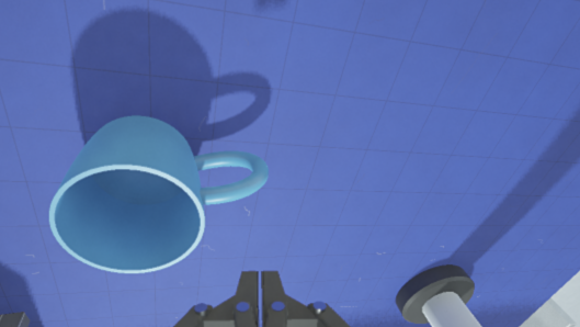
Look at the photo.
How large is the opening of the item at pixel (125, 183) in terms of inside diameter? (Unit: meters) 0.073 m
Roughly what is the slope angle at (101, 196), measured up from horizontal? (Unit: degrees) 81 deg
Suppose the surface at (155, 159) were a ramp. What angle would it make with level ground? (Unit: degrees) 89 deg
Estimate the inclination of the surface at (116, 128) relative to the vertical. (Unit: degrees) 6 deg
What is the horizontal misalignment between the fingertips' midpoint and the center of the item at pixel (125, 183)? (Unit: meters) 0.061 m
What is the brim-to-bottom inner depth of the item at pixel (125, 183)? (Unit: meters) 0.058 m
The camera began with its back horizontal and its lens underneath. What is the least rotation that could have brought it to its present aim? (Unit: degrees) 36 deg
